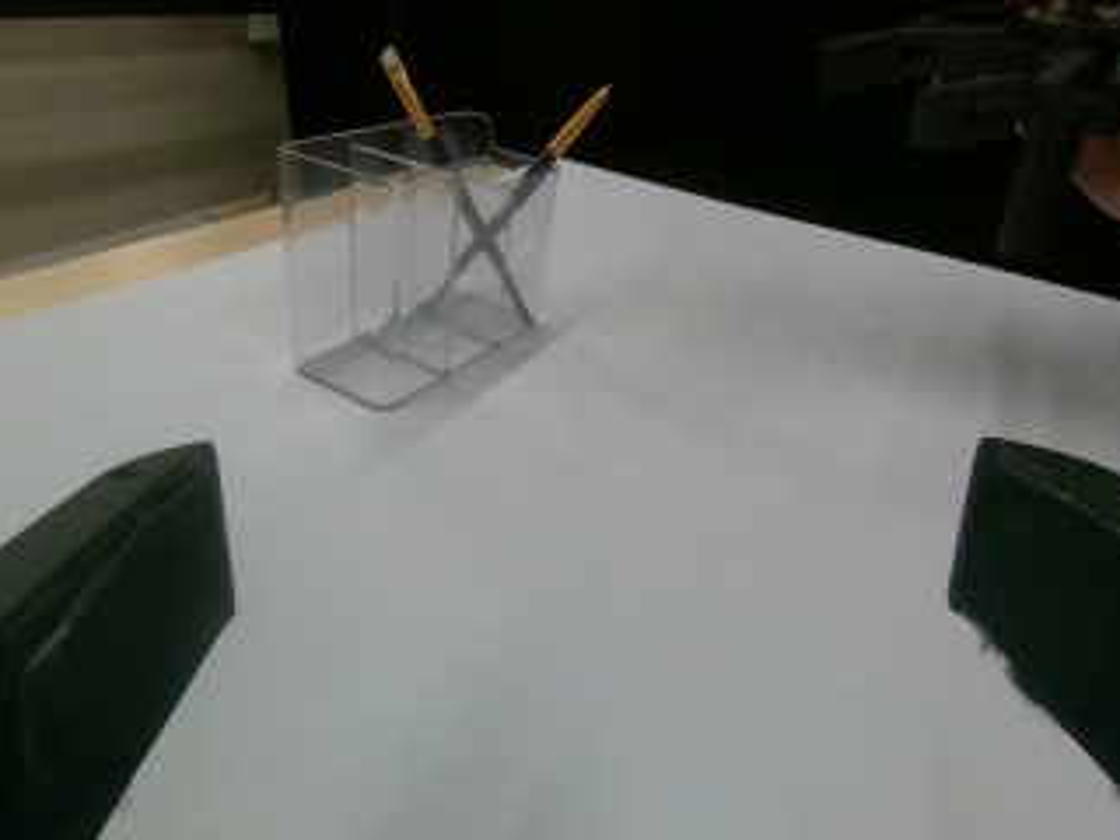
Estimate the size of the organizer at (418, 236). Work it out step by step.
True span: about 12.3 cm
Edge pixels: (415, 130), (435, 381)
Span in pixels = sqrt((435 - 415)^2 + (381 - 130)^2) = 252 px
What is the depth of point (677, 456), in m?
0.317
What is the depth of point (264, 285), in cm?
42.1
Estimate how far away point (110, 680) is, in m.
0.066
